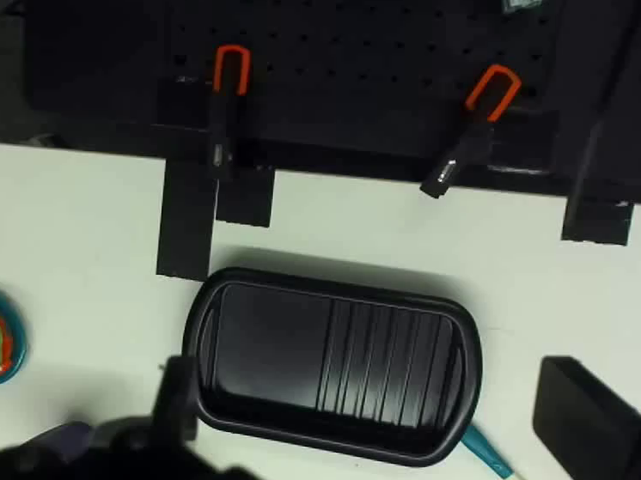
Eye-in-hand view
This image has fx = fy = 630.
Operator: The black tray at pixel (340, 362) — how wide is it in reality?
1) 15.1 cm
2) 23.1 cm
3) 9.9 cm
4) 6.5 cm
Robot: 1)
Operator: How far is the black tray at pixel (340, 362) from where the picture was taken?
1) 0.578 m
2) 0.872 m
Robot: 1)
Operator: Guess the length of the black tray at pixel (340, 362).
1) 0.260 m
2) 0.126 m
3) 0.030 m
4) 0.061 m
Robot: 1)
